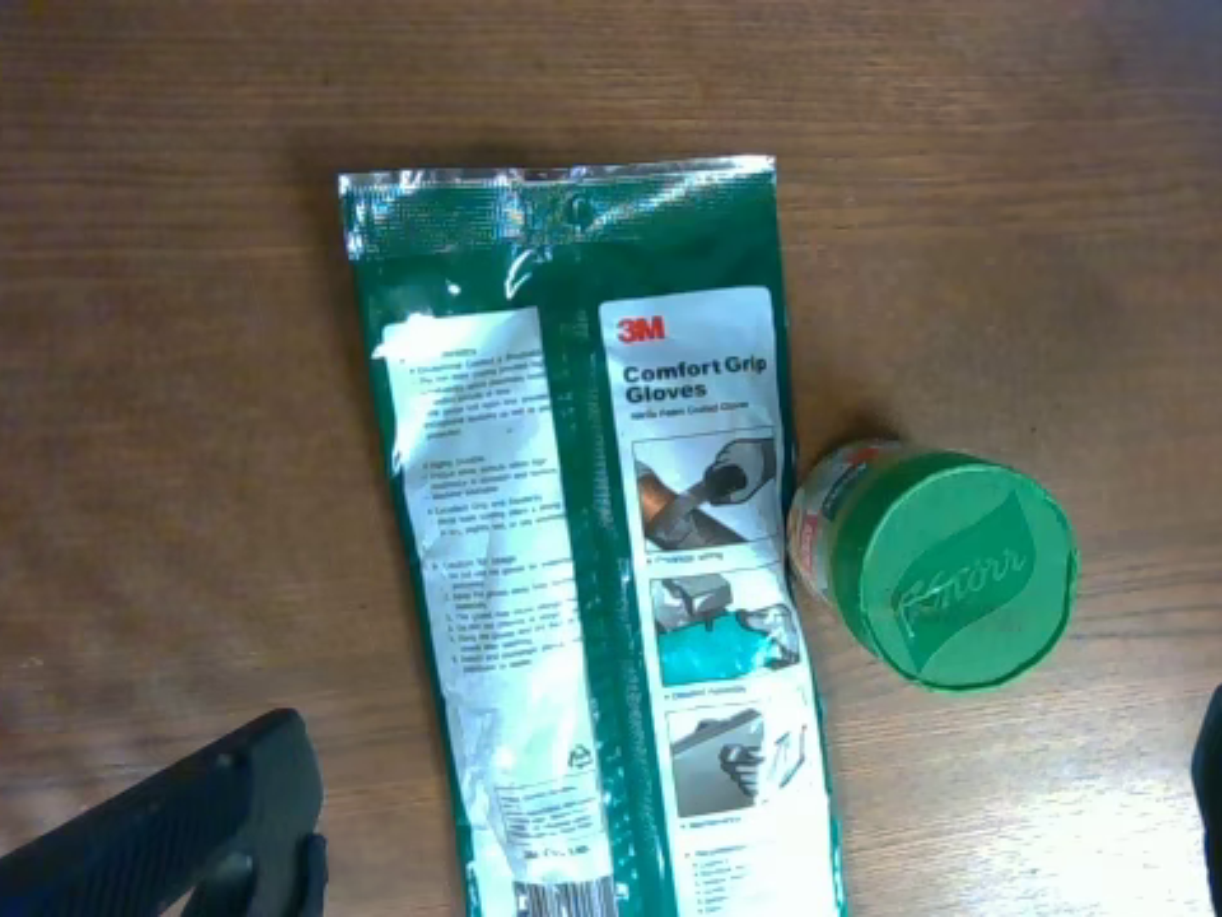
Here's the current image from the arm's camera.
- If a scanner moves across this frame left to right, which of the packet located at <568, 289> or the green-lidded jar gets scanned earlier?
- The packet.
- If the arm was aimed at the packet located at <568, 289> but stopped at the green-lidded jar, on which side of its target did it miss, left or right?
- Right.
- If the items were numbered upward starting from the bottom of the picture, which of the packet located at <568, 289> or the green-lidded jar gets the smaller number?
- The green-lidded jar.
